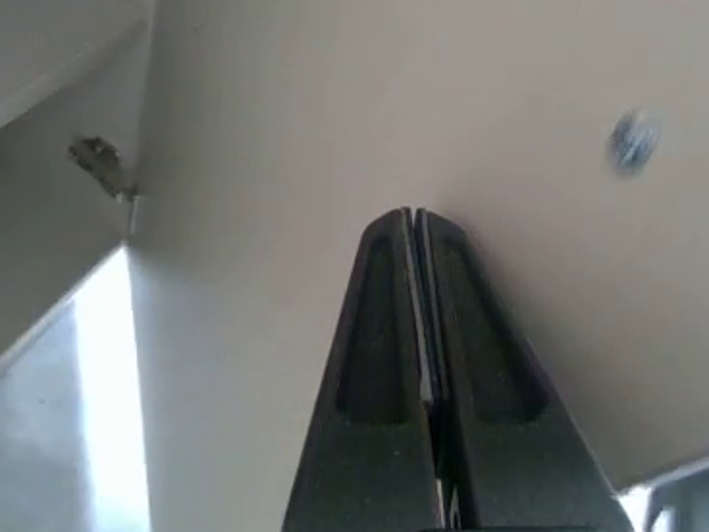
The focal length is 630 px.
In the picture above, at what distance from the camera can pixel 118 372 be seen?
0.700 meters

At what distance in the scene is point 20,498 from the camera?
60.7 cm

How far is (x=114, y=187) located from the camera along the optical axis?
1.832 ft

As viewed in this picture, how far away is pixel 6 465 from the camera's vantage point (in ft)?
2.023

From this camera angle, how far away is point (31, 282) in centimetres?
58.1

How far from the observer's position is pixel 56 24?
0.400 m

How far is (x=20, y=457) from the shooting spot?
62.4 cm

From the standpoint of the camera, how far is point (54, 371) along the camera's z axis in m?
0.678
